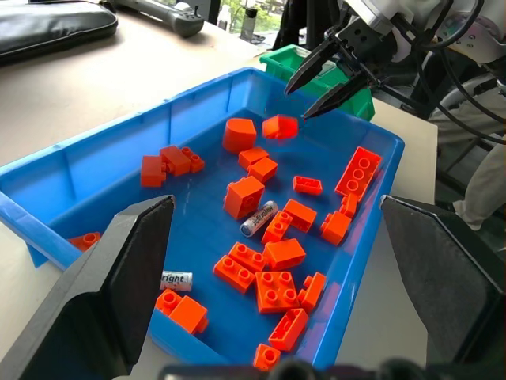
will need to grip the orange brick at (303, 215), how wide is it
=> 0.028 m
